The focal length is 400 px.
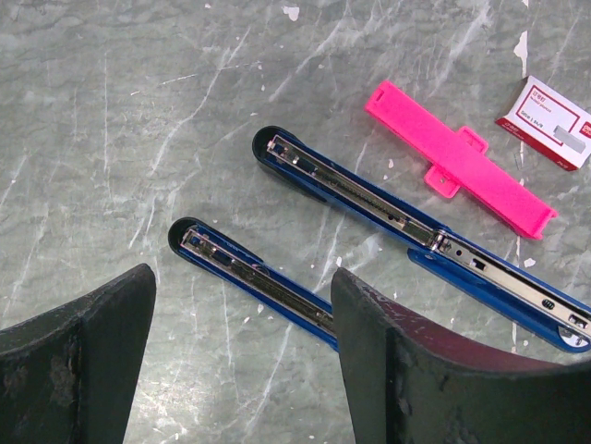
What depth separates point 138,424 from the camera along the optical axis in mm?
280

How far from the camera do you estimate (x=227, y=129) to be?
0.960ft

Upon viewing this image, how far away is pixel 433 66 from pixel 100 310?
0.300m

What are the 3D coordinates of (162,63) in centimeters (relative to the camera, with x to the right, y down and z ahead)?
(-10.0, -11.8, 28.8)

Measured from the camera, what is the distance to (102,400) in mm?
95

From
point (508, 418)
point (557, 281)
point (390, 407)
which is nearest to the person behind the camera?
point (508, 418)

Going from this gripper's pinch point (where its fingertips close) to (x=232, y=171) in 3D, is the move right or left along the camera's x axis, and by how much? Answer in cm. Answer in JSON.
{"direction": "left", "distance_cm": 2.7}

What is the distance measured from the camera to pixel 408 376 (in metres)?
0.075

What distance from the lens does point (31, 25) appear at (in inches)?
10.96

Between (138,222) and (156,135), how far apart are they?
0.215 ft

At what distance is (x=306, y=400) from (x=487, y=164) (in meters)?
0.215

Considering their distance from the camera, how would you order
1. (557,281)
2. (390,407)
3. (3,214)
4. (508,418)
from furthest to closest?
1. (557,281)
2. (3,214)
3. (390,407)
4. (508,418)

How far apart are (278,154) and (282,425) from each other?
7.71 inches

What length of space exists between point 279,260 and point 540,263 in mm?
198

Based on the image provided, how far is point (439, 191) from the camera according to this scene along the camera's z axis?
0.980 ft

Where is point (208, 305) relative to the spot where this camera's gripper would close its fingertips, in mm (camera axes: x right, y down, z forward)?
(-44, 43, 139)

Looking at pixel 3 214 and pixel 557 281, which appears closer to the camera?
pixel 3 214

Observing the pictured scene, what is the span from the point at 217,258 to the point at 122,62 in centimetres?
16.3

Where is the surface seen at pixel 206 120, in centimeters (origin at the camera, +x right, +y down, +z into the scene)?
(-6.6, -7.5, 29.1)

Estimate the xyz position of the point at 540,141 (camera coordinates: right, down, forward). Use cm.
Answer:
(17.9, -5.8, 30.8)

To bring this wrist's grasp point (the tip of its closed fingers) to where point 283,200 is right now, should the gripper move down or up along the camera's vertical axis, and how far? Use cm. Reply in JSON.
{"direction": "up", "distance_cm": 3.4}

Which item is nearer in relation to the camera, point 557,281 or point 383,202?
point 383,202

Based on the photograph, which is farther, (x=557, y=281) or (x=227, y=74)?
(x=557, y=281)

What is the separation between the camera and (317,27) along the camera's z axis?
0.992ft

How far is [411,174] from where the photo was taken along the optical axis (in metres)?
0.307

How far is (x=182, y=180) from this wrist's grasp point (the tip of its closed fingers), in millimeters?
161

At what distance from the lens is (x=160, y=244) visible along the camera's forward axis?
0.285 meters
